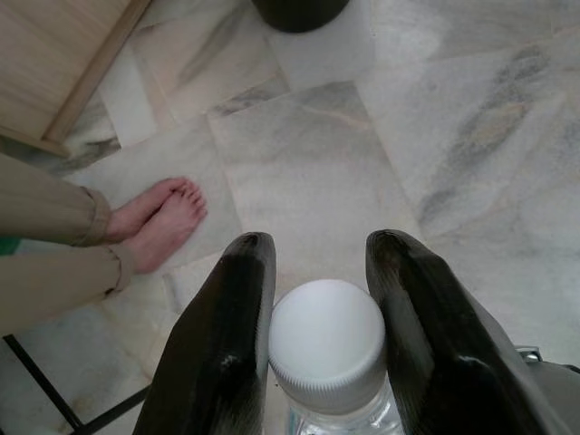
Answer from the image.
Question: When you look at this picture and think about how far things are from the camera, which would you say is nearer, the point at column 382, row 118 or the point at column 76, row 180?
1) the point at column 382, row 118
2) the point at column 76, row 180
Answer: 1

Question: How far does the point at column 503, row 311 lie from the point of view of this shot?
1) 12 inches
2) 25 inches
3) 52 inches
Answer: 2

Question: What's the distance to the point at column 294, row 72 from the camera position?
1) 32 inches
2) 66 inches
Answer: 1

Question: How far does the point at column 128, row 31 lie from the point of view of this shot?
1) 12 inches
2) 36 inches
3) 21 inches
Answer: 2

Question: Quick one: depth of the point at column 146, row 166?
1) 11 inches
2) 61 inches
3) 34 inches
4) 19 inches
Answer: 3

Question: Camera-to-point at column 173, row 216 range?
1) 30 inches
2) 15 inches
3) 7 inches
Answer: 1

